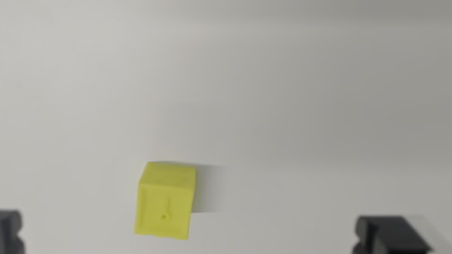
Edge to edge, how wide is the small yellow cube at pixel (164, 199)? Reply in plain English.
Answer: It's about 2.2in across.
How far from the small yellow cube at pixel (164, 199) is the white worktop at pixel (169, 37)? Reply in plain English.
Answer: Close to 6.3in.
